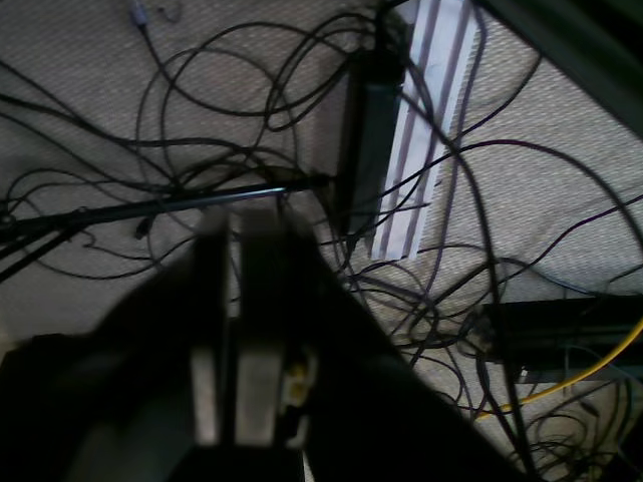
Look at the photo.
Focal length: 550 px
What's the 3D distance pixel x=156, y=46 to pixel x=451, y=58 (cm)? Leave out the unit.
33.7
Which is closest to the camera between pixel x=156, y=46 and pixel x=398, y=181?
pixel x=156, y=46
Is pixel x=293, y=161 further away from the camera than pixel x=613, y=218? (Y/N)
N
